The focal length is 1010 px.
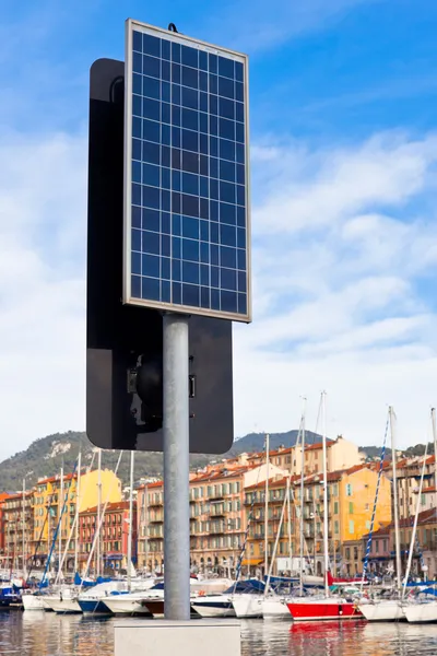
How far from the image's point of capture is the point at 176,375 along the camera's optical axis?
9.34 metres

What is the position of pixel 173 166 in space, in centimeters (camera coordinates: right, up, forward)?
(-45, 161, 1009)

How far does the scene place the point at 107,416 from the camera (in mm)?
9250

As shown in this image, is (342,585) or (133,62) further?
(342,585)

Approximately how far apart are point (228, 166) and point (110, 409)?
2856 mm

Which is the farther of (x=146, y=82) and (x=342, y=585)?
(x=342, y=585)

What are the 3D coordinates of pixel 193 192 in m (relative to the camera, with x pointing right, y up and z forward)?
(-0.25, 1.36, 10.16)

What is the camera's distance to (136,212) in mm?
9469

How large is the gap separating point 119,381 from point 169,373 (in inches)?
18.4

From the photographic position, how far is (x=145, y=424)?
31.6 feet

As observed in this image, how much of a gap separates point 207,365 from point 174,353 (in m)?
0.63

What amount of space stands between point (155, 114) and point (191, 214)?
1.04 m

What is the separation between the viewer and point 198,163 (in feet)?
33.7

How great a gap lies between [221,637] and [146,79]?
529 centimetres

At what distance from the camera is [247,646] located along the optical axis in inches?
1730

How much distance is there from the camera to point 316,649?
43.0 meters

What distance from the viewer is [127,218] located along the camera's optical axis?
9.31m

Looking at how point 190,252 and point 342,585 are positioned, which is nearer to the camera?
point 190,252

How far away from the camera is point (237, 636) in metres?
8.86

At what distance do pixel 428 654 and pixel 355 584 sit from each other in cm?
3158

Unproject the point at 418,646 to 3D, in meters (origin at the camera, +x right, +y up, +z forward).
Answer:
(8.51, -13.52, 42.88)
